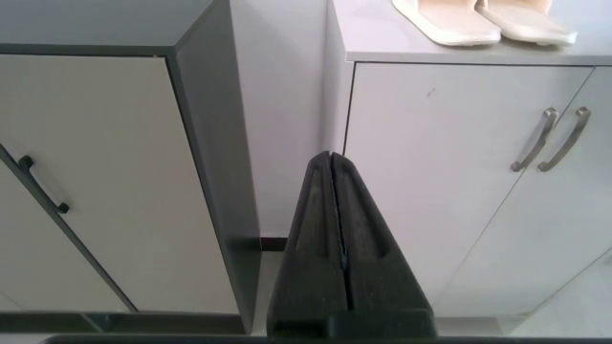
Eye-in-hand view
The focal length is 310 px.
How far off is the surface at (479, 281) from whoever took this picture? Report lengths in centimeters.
~55.8 cm.
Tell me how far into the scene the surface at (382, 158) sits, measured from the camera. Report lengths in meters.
~0.368 m.
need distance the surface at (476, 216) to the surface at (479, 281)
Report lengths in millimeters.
~197 mm.
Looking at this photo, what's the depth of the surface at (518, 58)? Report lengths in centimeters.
~31.4 cm.
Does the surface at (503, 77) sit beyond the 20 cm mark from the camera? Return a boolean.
True
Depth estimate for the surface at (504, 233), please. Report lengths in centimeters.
~46.2 cm.
